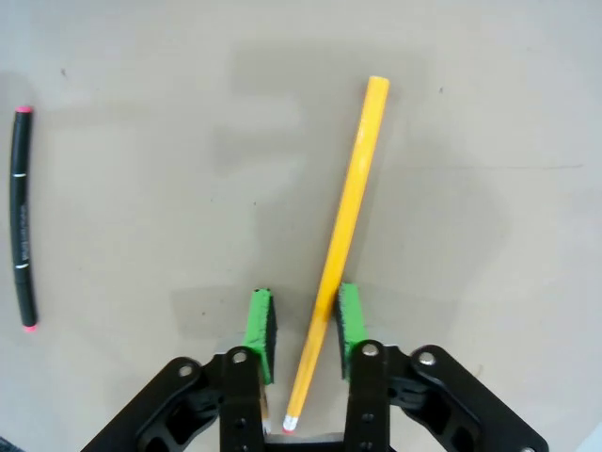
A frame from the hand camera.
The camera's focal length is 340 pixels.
Q1. For the log: distance between the point at 358,415 and the point at 404,169 (millimeters)?
A1. 92 millimetres

Q2. Need the closer of the point at 230,77 and the point at 358,415 to the camera.
A2. the point at 358,415

Q3. Estimate the camera's range to the yellow pencil at 353,180. Answer in millimeters.
A3. 127 millimetres

